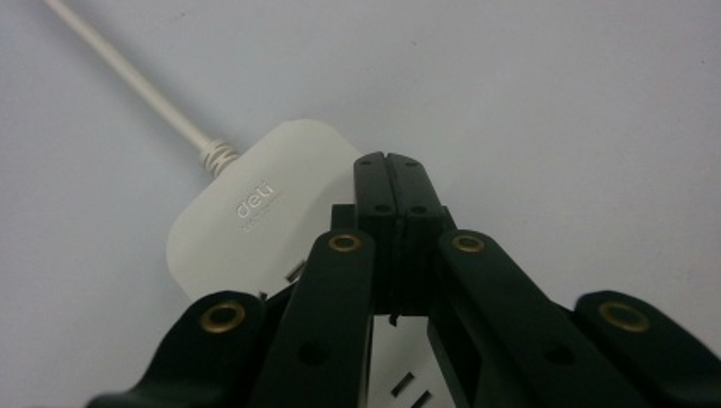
<question>Give me the range from the camera to the spot at pixel (716, 204).</question>
<answer>0.137 m</answer>
<question>Give me the range from the camera to the spot at pixel (475, 174).</question>
<answer>0.145 m</answer>
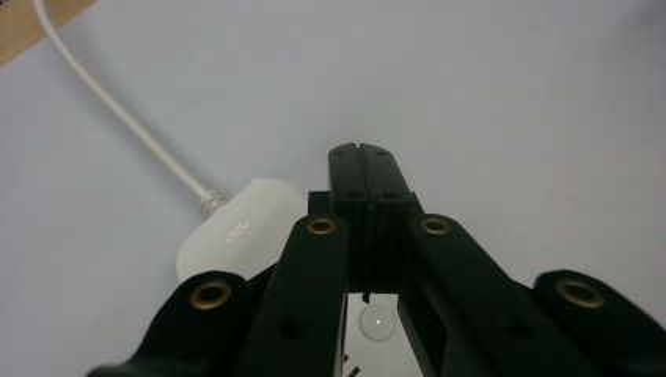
<question>Give me the range from the camera to the spot at pixel (586, 247).</question>
<answer>0.185 m</answer>
<question>Give me the range from the camera to the spot at pixel (498, 47).</question>
<answer>0.244 m</answer>
